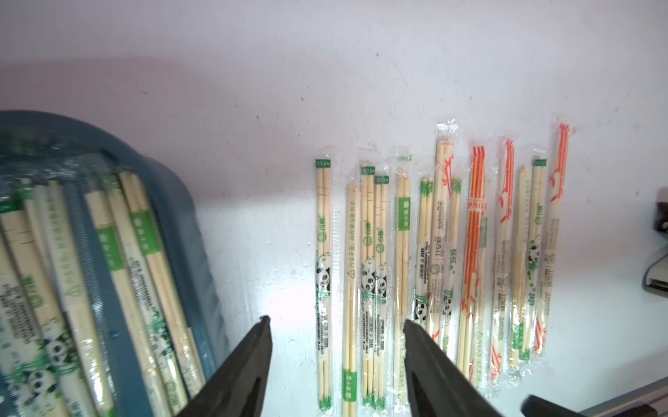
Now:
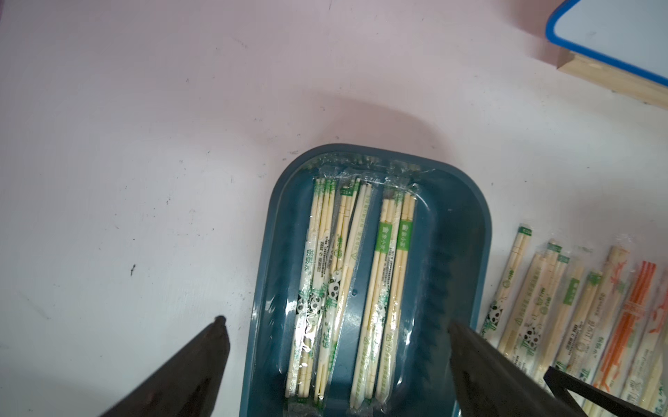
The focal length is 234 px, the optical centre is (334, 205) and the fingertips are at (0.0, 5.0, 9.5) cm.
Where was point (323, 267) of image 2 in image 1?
[24, 329]
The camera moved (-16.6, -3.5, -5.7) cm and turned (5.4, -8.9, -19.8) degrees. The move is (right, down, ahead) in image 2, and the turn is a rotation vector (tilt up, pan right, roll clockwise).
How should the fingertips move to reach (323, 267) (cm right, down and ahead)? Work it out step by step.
Match in image 1: (24, 329)
Lens distortion: small
With the camera's turn undone = (24, 329) rotated by (-5.4, 8.9, 19.8) degrees = (79, 241)
Parallax in x = 79 − 323 = -244 px
Pixels from centre = 79 − 334 = -255 px
Depth = (focal length × move right − pixels from centre × move ahead) / parallax = (234 × (-16.6) − (-255) × (-5.7)) / (-244) = (-3884.4 − 1453.5) / (-244) = -5337.9 / (-244) = 21.9 cm
Right of the camera ≈ -1.0 cm
Down from the camera ≈ 5.5 cm
From the fingertips = (right, down, depth) − fingertips = (-1.0, 5.5, 21.9) − (0.0, 5.0, 9.5) = (-1.0, 0.5, 12.4) cm
Would closing now pinch that exact spot? no
